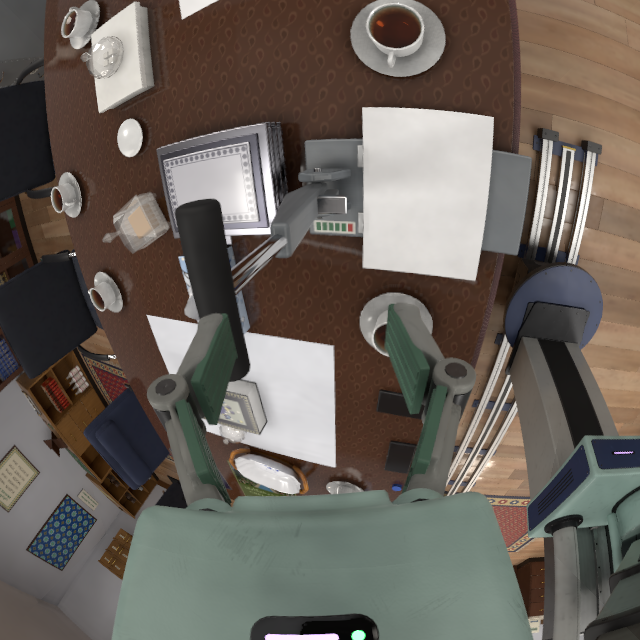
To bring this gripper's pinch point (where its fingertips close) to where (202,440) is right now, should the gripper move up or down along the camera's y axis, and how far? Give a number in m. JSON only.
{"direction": "down", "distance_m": 0.026}

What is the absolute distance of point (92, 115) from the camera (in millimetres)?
526

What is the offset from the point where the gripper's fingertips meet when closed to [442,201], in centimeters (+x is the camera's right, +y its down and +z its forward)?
(18.6, -18.5, 28.8)

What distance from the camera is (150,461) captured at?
4.892 ft

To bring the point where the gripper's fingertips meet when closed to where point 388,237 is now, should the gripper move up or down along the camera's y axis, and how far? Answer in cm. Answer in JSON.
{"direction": "up", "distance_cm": 14.0}

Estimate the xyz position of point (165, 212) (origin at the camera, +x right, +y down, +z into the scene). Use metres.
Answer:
(-0.344, -0.240, 0.621)

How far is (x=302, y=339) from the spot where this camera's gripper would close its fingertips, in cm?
55.9

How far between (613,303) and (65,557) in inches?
245.08

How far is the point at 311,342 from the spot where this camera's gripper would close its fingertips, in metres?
0.555

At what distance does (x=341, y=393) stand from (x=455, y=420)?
2.215 feet

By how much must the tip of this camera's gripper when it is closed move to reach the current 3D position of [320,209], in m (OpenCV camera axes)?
(0.005, -0.142, 0.228)

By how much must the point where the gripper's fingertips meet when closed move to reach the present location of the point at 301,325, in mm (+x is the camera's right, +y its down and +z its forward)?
(-35, 2, 537)

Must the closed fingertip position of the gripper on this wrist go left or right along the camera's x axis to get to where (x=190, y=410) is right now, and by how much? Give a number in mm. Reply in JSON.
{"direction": "left", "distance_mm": 36}

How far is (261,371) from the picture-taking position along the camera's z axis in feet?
2.599

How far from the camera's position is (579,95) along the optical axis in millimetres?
685

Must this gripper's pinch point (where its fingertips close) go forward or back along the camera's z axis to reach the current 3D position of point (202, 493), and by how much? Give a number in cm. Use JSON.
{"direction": "back", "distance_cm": 6.4}

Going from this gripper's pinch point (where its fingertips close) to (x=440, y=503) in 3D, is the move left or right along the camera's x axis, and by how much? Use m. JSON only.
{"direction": "right", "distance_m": 0.027}

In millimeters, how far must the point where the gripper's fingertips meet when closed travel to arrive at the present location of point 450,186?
392

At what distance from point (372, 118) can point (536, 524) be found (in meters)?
0.828

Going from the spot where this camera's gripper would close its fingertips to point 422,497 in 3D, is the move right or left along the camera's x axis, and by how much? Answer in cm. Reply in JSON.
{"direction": "right", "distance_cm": 2.8}
